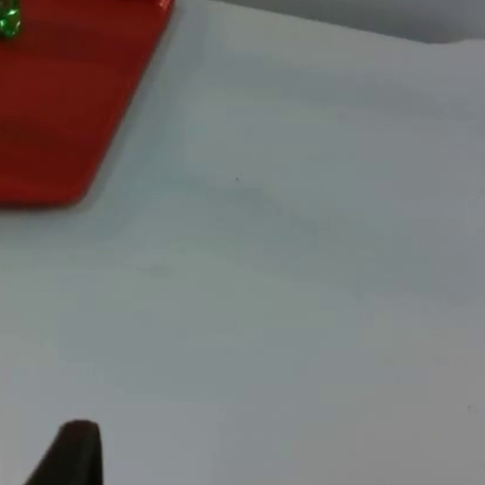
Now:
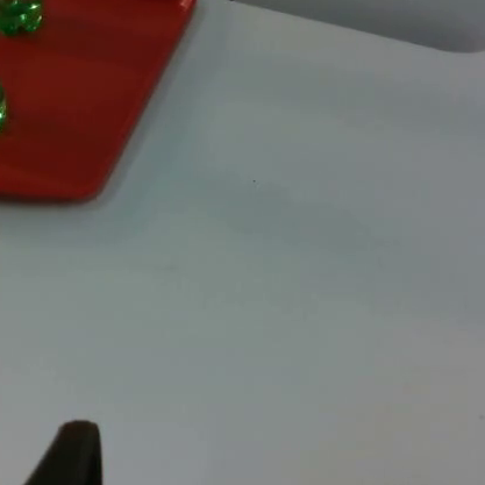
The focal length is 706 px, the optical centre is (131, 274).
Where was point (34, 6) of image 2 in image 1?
[12, 11]
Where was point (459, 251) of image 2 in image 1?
[445, 240]
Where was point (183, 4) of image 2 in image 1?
[161, 4]
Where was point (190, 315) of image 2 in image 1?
[179, 315]
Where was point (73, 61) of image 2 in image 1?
[54, 65]
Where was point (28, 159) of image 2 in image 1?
[11, 165]
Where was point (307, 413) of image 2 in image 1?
[299, 408]
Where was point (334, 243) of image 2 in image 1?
[320, 237]
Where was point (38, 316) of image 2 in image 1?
[27, 323]
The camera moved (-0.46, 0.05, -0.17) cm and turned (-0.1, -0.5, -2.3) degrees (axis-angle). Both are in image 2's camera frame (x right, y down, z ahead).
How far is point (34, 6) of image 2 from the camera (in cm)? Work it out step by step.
In image 1: (12, 11)
Lens distortion: small
With the camera's turn undone = (12, 11) rotated by (0.1, 0.5, 2.3) degrees = (29, 6)
Parallax in x = 29 - 34 = -5 px, too small to triangulate
Depth ≈ 72.9 cm
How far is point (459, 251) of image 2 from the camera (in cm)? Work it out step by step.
In image 1: (445, 240)
Lens distortion: small
With the camera's turn undone = (445, 240) rotated by (0.1, 0.5, 2.3) degrees = (454, 251)
Parallax in x = 454 - 459 = -5 px, too small to triangulate
Depth ≈ 52.4 cm
